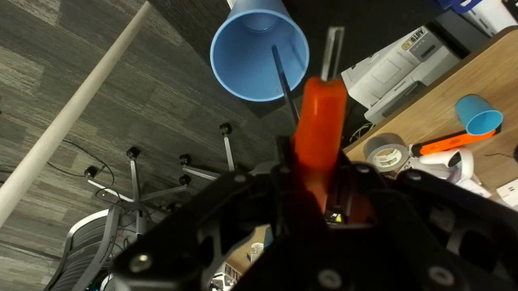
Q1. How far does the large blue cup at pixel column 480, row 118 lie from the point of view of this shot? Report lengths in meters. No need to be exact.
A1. It's 0.68 m away.

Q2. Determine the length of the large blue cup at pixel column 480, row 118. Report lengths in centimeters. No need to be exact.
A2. My estimate is 10 cm.

